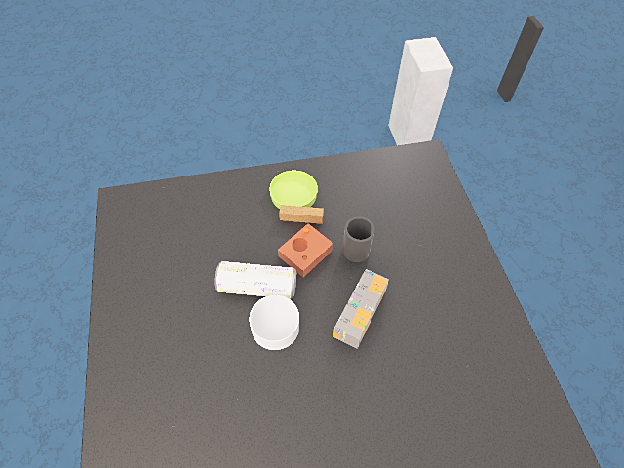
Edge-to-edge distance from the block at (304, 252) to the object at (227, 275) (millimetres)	10
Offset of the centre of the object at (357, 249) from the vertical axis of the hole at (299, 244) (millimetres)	105
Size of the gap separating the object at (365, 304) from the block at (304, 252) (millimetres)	82
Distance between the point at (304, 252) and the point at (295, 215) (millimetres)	86
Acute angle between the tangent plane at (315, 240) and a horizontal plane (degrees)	0
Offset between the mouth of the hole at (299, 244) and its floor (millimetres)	13
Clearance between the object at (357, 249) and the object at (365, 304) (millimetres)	36
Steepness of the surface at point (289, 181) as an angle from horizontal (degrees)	1
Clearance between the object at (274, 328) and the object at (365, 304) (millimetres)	58
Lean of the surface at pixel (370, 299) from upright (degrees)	90
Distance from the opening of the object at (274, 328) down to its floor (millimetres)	30
